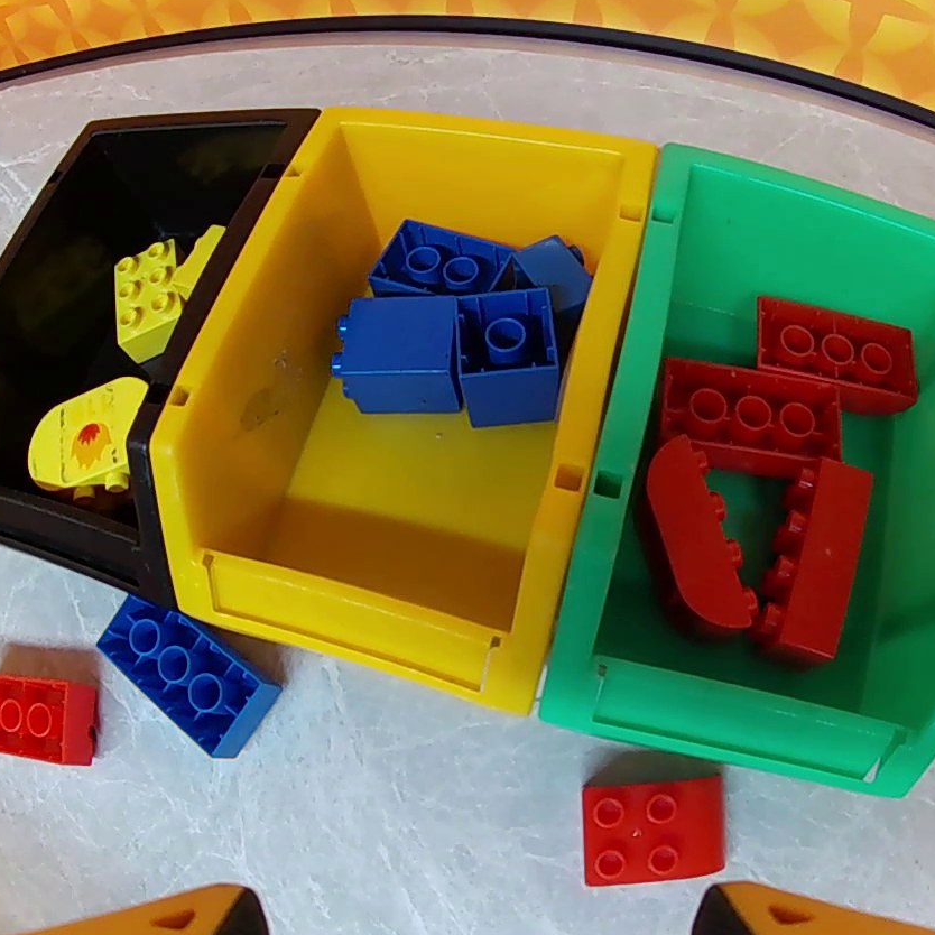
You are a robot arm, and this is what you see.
Input: In the camera's view, which direction should the gripper travel to reach the blue brick at [177, 664], left or right? Answer in JSON.
Output: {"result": "left"}
Input: I want a half-size crop that includes the blue brick at [177, 664]. Which half do I discard, left or right? Answer in JSON.
Output: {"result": "right"}
Input: The green bin at [736, 233] would end up on which side, right or left, if the picture were turned through 360°? Answer in JSON.
Output: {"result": "right"}
